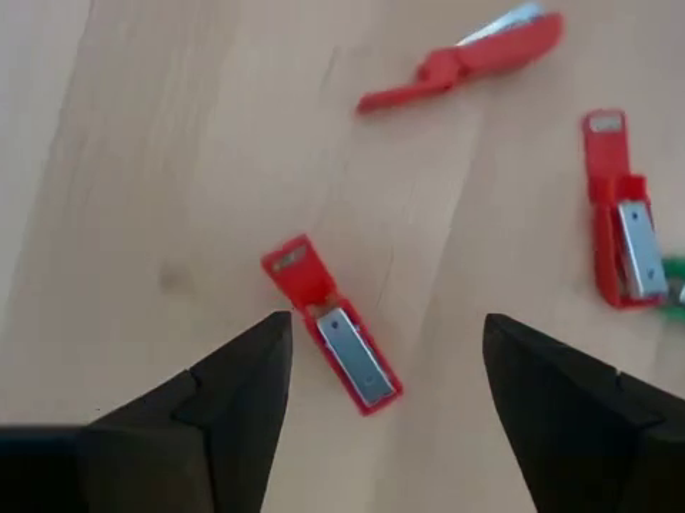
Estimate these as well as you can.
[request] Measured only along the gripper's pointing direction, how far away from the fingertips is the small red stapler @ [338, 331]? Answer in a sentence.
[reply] Ignoring sideways offset, the small red stapler @ [338, 331] is ahead of the fingertips along the gripper's axis by 4 cm.
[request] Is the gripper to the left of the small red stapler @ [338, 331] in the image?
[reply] nope
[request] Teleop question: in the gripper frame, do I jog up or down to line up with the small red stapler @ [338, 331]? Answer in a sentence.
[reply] In gripper coordinates, the vertical direction toward the small red stapler @ [338, 331] is down.
